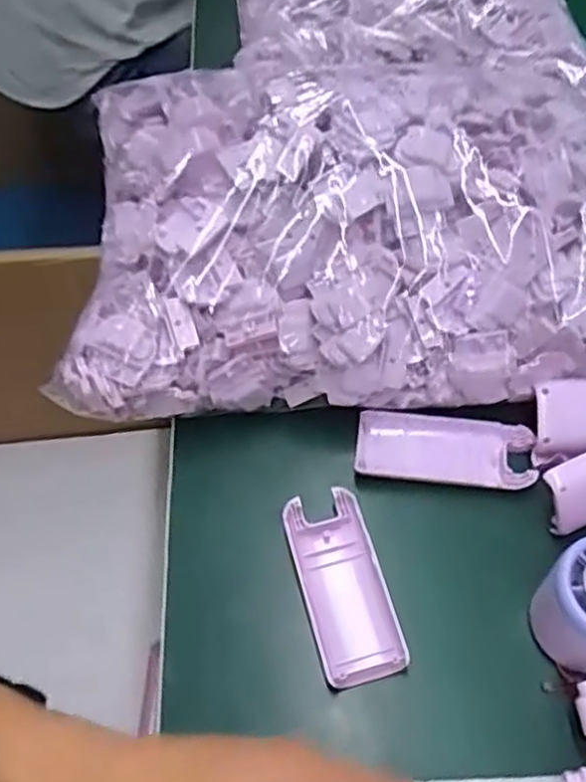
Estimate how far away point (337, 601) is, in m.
0.368
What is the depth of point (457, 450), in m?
0.411
